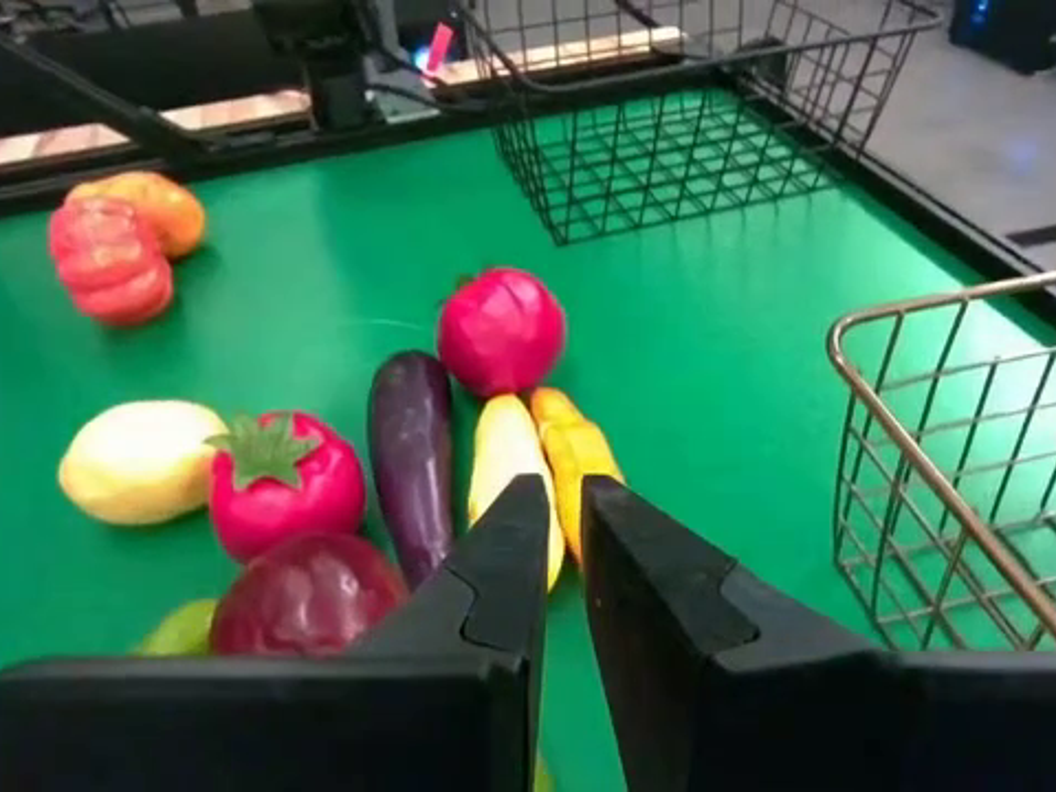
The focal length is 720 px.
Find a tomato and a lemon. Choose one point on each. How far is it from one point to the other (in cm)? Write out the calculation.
Tomato: pixel (500, 339), depth ≈ 35.9 cm
Lemon: pixel (133, 469), depth ≈ 31.9 cm
Offset across the image ≈ 17.6 cm
Depth offset = 35.9 − 31.9 = 4.0 cm
Distance = √(offset across the image² + depth offset²) = √(17.6² + 4.0²) = 18.0 cm
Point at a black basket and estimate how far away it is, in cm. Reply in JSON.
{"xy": [779, 95], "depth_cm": 63.6}
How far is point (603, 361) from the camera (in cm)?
41.7
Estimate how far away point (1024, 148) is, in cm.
238.1
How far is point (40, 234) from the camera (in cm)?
58.1
